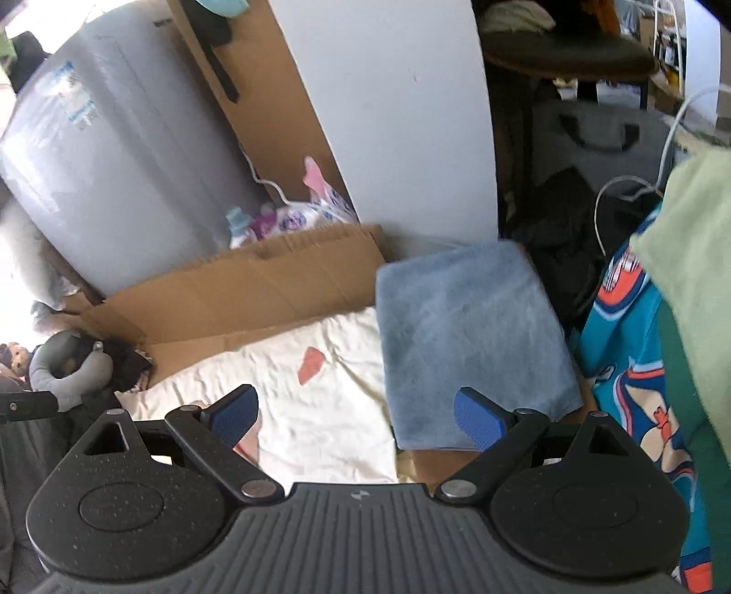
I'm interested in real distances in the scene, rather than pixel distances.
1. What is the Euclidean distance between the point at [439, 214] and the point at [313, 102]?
27.8 cm
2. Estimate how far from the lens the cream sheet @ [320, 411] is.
59.6 cm
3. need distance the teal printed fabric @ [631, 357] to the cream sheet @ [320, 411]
50.0 cm
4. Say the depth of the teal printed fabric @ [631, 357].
30.4 cm
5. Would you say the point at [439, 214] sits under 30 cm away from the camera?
Nope
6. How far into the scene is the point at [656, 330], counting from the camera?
25.0 cm
